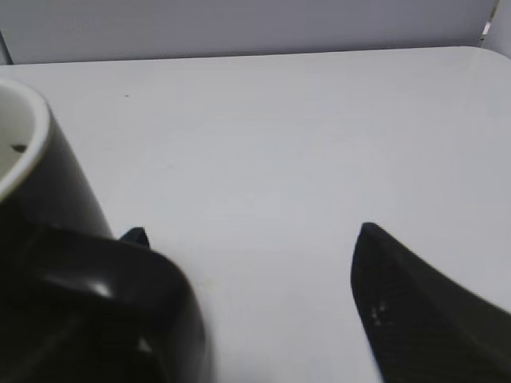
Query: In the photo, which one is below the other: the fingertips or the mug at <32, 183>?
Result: The fingertips
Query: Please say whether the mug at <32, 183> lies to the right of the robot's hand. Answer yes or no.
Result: No
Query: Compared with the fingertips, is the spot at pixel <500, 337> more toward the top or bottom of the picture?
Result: Bottom
